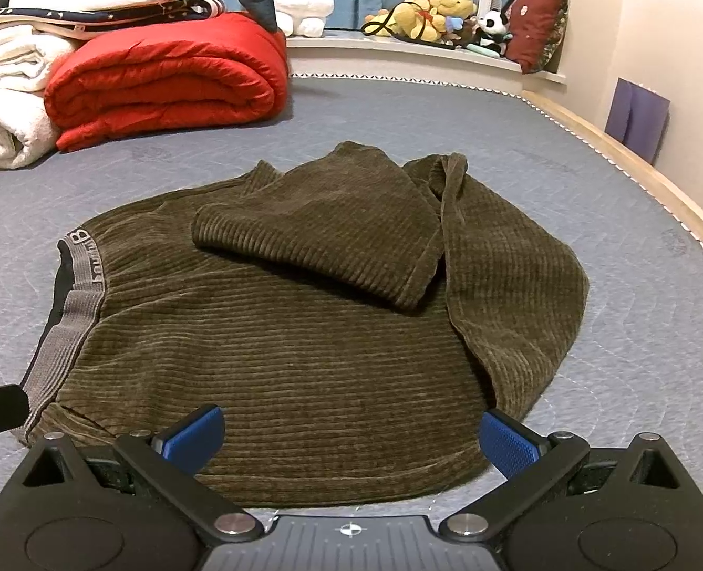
Measured point to point, the surface at x=72, y=180 and the surface at x=123, y=187 are 0.165 m apart.
Along the camera's viewing axis, the surface at x=595, y=134 is 0.873 m out.
Measured from the camera, the surface at x=143, y=490 is 0.067 m away.
From the viewpoint of this photo, the surface at x=271, y=172 is 0.520 m away.
Between the surface at x=123, y=187 and the surface at x=381, y=75, the greater distance from the camera belongs to the surface at x=381, y=75.
The surface at x=72, y=180 appears at a camera distance of 0.599 m.
As far as I can tell, the surface at x=277, y=421 is 0.260 m from the camera.
